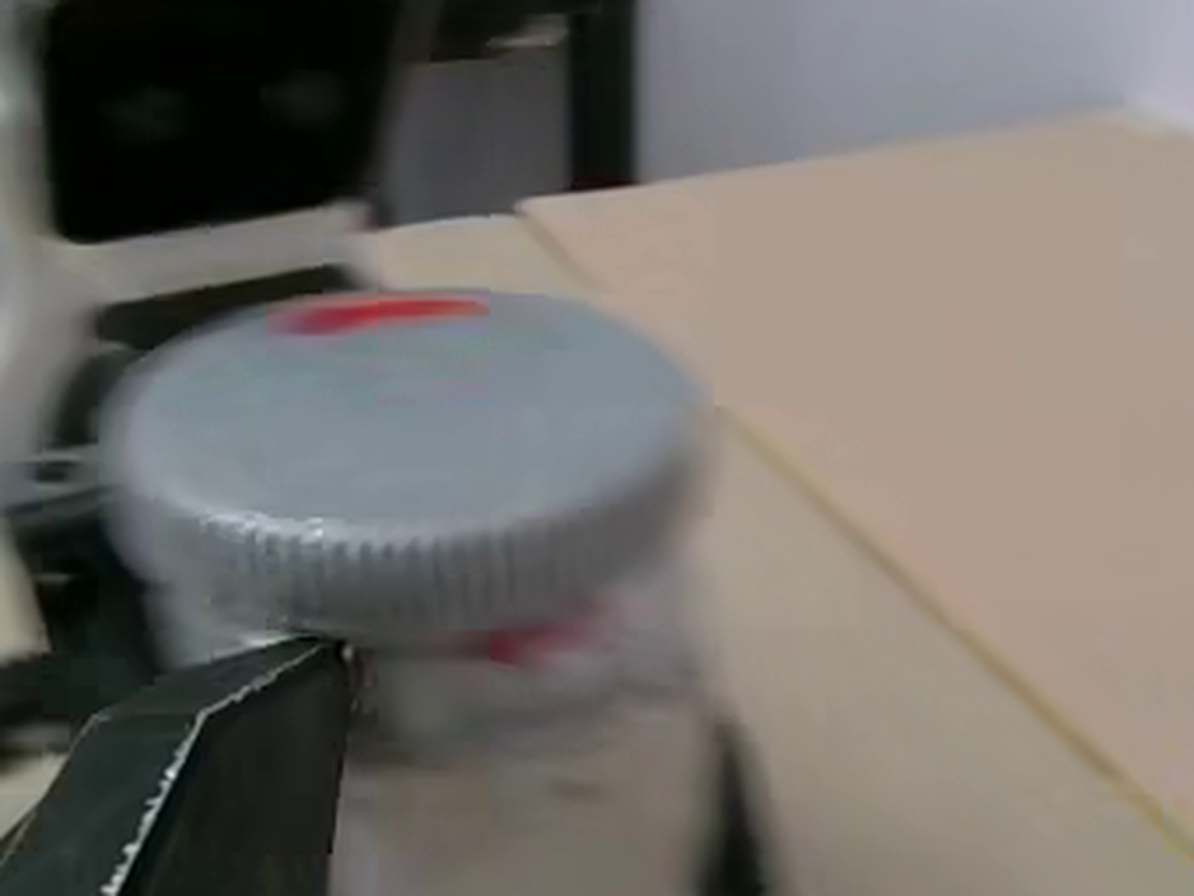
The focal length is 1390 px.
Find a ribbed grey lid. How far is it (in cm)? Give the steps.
Pixel: (351, 467)
Edges: (111, 481), (699, 453)
Size in pixels = sqrt((699 - 111)^2 + (481 - 453)^2) = 589 px
True size ≈ 4.9 cm
Distance = focal length * true size / size in pixels = 1390 * 4.9 / 589 = 11.6 cm
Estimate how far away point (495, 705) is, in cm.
11.2
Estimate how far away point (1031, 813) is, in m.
0.350
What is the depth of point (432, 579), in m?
0.101
